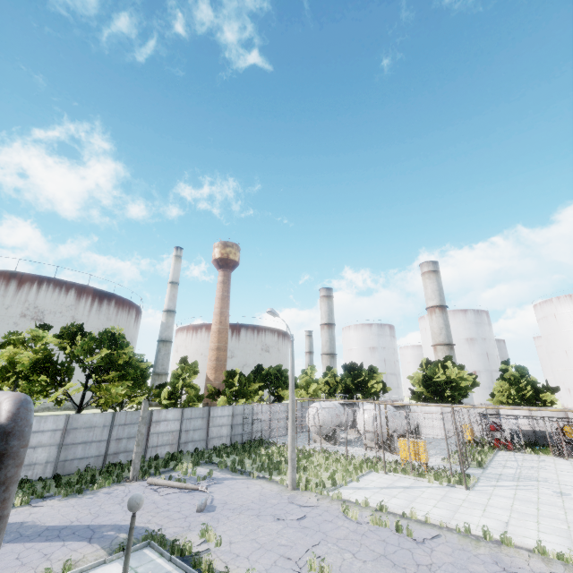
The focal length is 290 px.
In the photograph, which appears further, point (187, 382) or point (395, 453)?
point (187, 382)

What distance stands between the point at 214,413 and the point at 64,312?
212 feet

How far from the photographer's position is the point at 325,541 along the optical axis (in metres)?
11.0

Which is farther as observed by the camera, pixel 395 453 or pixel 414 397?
pixel 414 397

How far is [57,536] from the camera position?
11.2 meters

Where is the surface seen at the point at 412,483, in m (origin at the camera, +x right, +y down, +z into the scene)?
(7.83, 12.23, 17.83)

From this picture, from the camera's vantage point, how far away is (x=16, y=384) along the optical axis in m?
23.6

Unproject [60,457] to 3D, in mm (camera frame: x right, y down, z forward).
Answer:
(-14758, 11193, 18703)

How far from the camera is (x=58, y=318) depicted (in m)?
69.8

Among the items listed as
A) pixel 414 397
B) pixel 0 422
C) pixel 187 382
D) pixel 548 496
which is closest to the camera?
pixel 0 422

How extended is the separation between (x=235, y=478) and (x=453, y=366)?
34301mm

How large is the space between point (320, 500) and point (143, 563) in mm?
8695

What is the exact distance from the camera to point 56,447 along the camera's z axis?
61.4 ft

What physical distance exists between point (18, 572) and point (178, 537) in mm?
4840

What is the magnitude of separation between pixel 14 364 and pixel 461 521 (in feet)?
104

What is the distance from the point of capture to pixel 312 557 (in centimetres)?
987

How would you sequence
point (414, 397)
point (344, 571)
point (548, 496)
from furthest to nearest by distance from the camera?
point (414, 397)
point (548, 496)
point (344, 571)

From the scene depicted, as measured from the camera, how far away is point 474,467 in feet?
70.1

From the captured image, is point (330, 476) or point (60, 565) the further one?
point (330, 476)

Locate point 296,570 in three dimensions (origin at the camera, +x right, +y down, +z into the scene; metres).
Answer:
(0.33, 9.06, 9.13)

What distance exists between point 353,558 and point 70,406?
82016 millimetres

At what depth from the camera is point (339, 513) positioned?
13.4m

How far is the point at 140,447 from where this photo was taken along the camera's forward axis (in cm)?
1842
